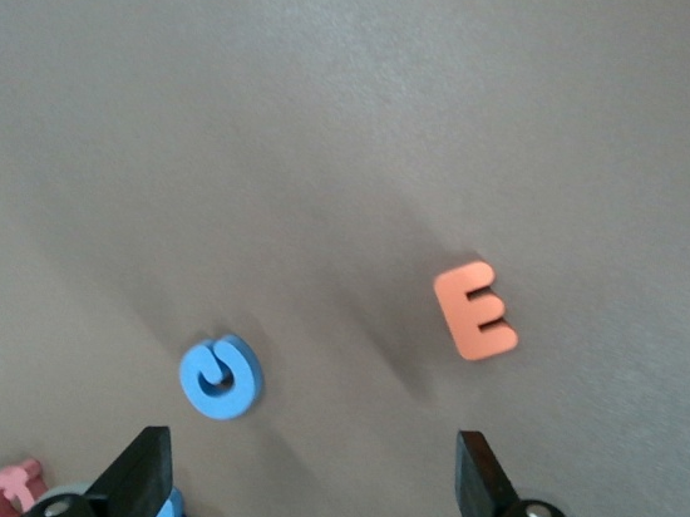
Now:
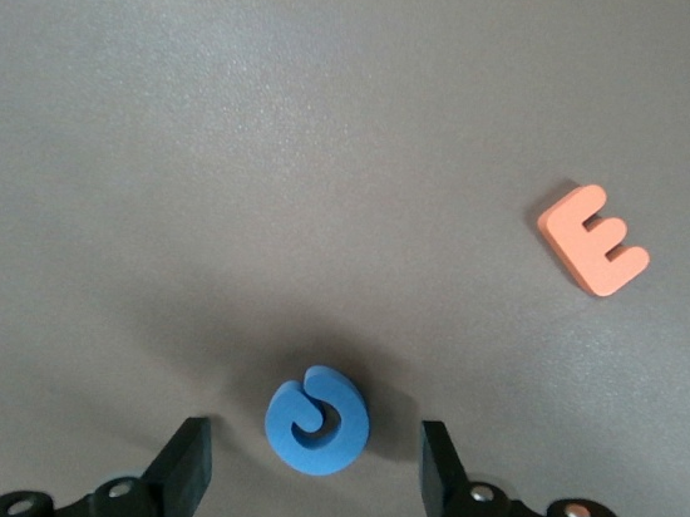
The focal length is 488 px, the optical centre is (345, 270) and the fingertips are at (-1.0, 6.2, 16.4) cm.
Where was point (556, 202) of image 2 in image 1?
[448, 270]
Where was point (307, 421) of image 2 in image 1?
[211, 375]
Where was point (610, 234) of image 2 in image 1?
[488, 309]
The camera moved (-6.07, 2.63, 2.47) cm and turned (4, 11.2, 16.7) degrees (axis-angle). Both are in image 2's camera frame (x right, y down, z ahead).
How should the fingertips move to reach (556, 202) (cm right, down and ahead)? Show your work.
In image 1: (448, 270)
Lens distortion: small
With the camera's turn undone = (448, 270) rotated by (-4, -11.2, -16.7) degrees = (353, 288)
Shift in x = 353 − 556 = -203 px
Pixels from centre = 353 − 345 = 8 px
Depth = (focal length × move right − pixels from centre × move ahead) / shift = (488 × (-6.07) − 8 × 2.47) / (-203) = (-2962.16 − 19.76) / (-203) = -2981.92 / (-203) = 14.7 cm
Right of the camera = (x − centre x) × depth / focal length = (556 − 345) × 14.7 / 488 = 6.4 cm
Down from the camera = (y − centre y) × depth / focal length = (202 − 270) × 14.7 / 488 = -2.0 cm
Offset = (right, down, depth) − fingertips = (6.4, -2.0, 14.7) − (-1.0, 6.2, 16.4) = (7.4, -8.2, -1.7) cm
If I closed now, would that point be between the fingertips? no
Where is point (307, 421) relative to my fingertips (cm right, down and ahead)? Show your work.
In image 1: (211, 375)
Lens distortion: small
With the camera's turn undone = (211, 375) rotated by (-4, -11.2, -16.7) degrees = (144, 472)
Shift in x = 144 − 307 = -163 px
Pixels from centre = 144 − 345 = -201 px
Depth = (focal length × move right − pixels from centre × move ahead) / shift = (488 × (-6.07) − (-201) × 2.47) / (-163) = (-2962.16 − (-496.47)) / (-163) = -2465.69 / (-163) = 15.1 cm
Right of the camera = (x − centre x) × depth / focal length = (307 − 345) × 15.1 / 488 = -1.2 cm
Down from the camera = (y − centre y) × depth / focal length = (421 − 270) × 15.1 / 488 = 4.7 cm
Offset = (right, down, depth) − fingertips = (-1.2, 4.7, 15.1) − (-1.0, 6.2, 16.4) = (-0.2, -1.5, -1.3) cm
If I closed now, would that point be between the fingertips? maybe
